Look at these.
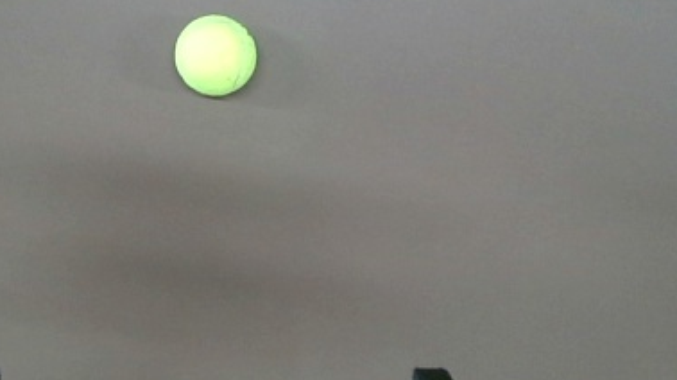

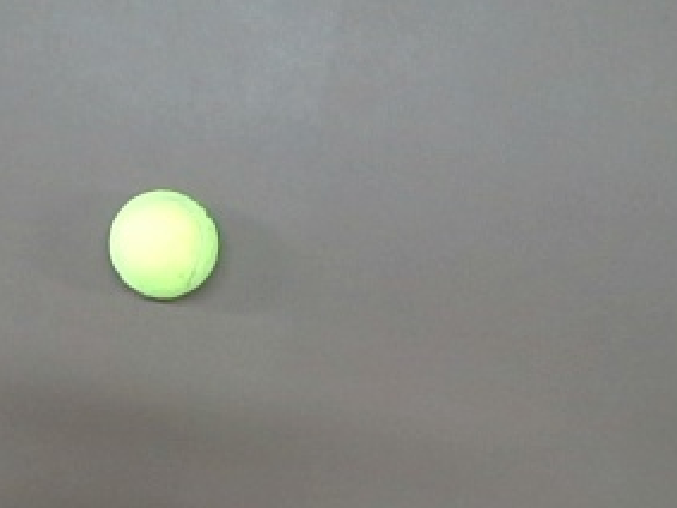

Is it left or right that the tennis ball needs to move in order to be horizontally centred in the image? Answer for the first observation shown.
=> Right
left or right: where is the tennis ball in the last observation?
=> Left
